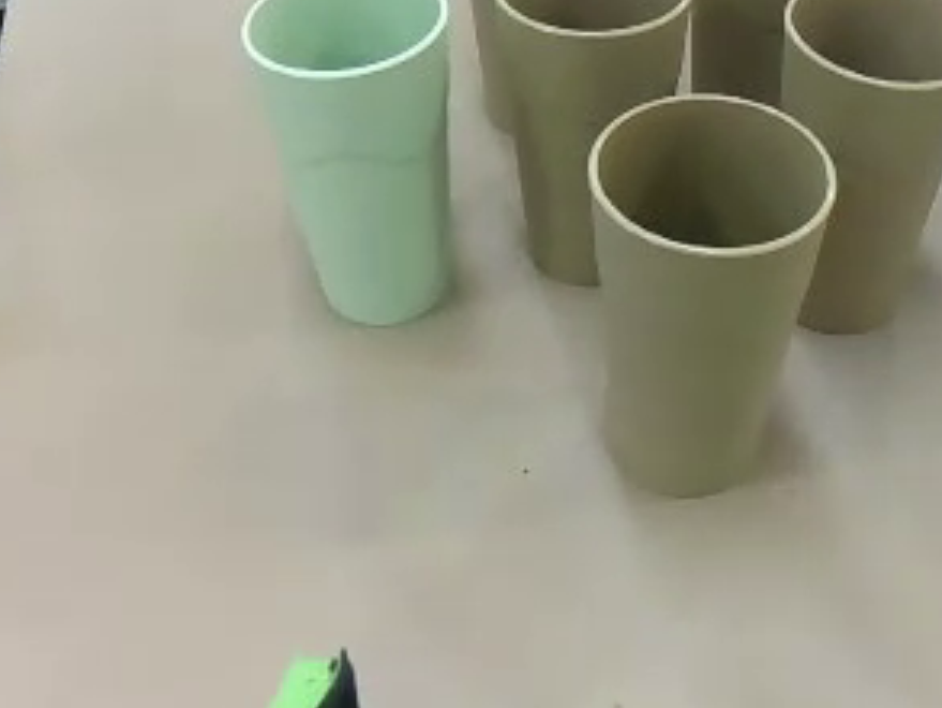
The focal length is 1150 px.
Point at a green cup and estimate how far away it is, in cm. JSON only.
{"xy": [352, 82], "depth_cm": 44.3}
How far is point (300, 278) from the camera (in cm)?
59.1
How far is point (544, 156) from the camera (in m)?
0.519
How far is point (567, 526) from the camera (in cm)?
49.1
